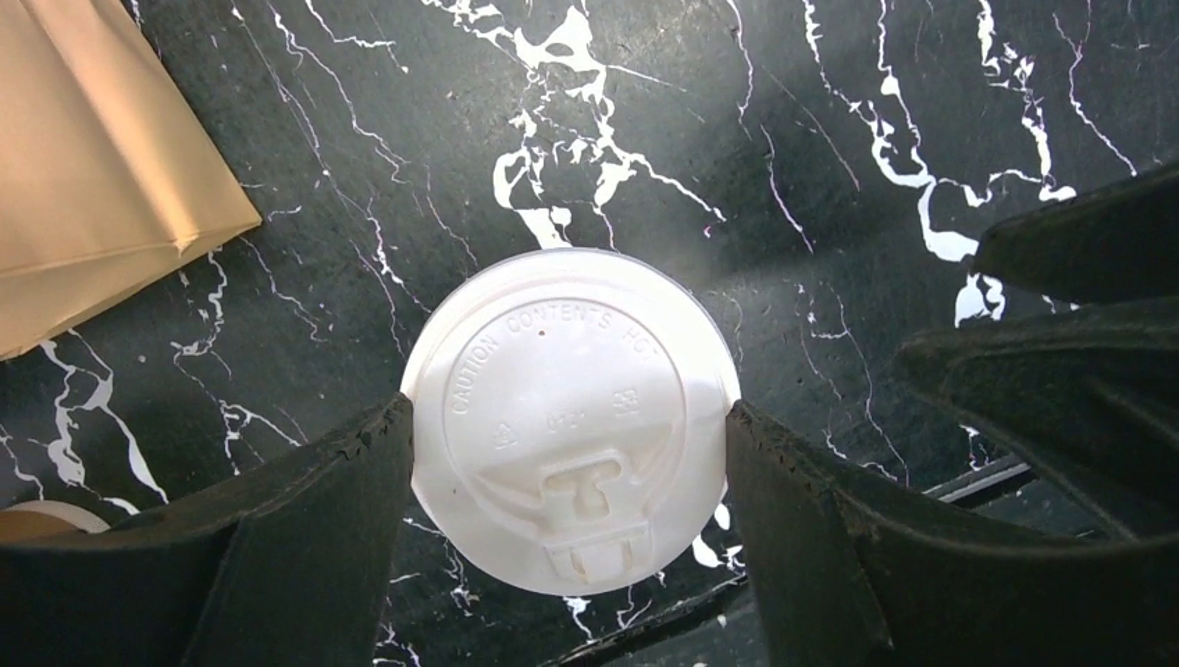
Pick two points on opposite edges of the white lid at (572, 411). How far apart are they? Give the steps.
True span ~ 8.6 cm
Endpoints: (554, 249), (594, 594)
Span in the image = sqrt((594 - 554)**2 + (594 - 249)**2) = 347 px
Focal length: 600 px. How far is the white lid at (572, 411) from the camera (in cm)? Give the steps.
Distance from the camera = focal length * true span / span in the image = 600 * 8.6 / 347 = 14.9 cm
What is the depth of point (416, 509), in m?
0.262
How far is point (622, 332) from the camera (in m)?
0.144
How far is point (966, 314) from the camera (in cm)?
25.5
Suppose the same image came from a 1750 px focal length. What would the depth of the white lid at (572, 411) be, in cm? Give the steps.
Distance from the camera = focal length * true span / span in the image = 1750 * 8.6 / 347 = 43.4 cm
